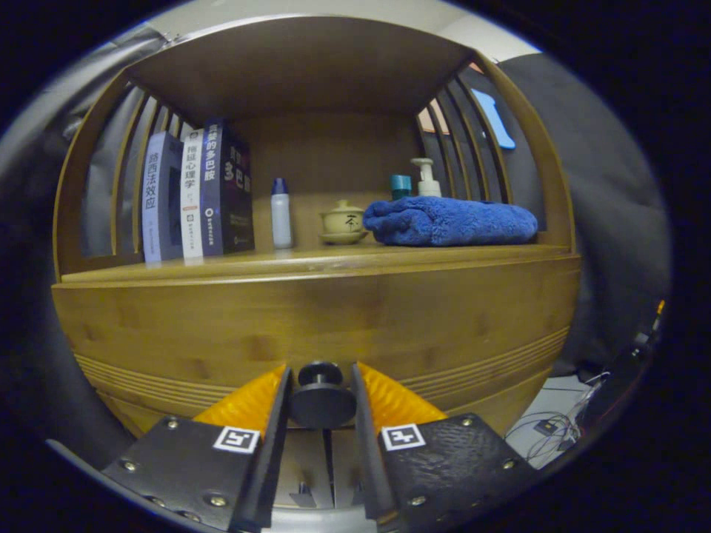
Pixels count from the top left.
depth of the ceramic cup at (343, 220)
Answer:
37.8 cm.
ok so the surface at (417, 127) and the countertop at (318, 260), which one is further away from the camera in this shot
Answer:
The surface at (417, 127).
is the bottle at (281, 213) further away than 20 cm from cam
Answer:
Yes.
Which one is closer to the lens, the folded fluffy blue towel at (449, 220) or the surface at (229, 143), in this image?
Answer:
The folded fluffy blue towel at (449, 220).
